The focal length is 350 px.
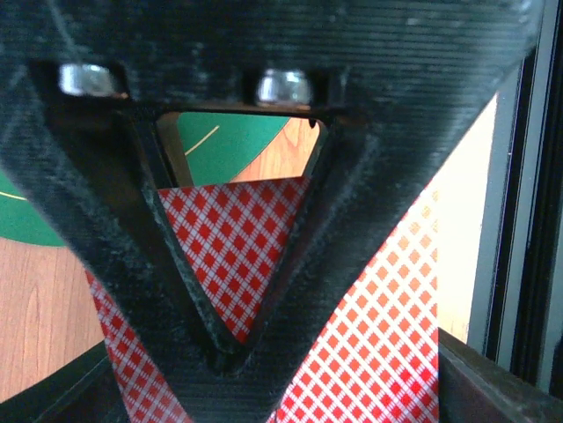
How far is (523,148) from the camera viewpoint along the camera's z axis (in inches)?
8.74

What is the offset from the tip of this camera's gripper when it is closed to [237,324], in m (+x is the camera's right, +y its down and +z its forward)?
(-0.009, -0.013, -0.028)

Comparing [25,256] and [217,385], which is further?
[25,256]

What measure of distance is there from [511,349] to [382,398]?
0.218 metres

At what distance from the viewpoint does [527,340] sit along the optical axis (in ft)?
0.726

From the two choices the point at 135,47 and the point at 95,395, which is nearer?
the point at 135,47

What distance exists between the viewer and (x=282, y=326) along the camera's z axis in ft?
0.184

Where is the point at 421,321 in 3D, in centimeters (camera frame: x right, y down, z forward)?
(2.7, 2.1, 6.5)

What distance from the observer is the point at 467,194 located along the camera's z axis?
216mm

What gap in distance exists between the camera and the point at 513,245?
229mm

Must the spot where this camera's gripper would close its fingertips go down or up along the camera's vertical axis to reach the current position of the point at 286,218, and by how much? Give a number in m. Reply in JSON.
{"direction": "up", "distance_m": 0.033}

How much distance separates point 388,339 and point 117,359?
54mm

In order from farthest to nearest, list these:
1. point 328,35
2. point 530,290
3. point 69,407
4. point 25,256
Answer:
point 25,256, point 530,290, point 69,407, point 328,35

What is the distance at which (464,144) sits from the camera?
217 millimetres

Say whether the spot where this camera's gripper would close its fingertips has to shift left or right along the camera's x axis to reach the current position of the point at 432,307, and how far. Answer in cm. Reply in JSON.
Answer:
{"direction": "right", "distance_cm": 2.8}

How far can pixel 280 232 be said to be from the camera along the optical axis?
0.062m

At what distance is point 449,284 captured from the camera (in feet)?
0.712

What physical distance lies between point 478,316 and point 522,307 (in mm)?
29

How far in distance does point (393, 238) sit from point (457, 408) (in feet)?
0.114

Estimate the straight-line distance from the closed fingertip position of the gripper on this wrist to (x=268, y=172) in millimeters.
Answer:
160

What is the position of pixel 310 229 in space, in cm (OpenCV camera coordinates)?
(0.5, 0.2, 5.1)

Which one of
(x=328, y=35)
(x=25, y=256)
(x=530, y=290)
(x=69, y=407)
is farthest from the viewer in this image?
(x=25, y=256)

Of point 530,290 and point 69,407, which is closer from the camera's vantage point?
point 69,407

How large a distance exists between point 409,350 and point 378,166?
0.141 ft

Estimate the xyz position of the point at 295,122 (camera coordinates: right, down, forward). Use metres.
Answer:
(0.012, -0.062, 0.238)

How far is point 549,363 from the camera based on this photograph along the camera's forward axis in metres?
0.209
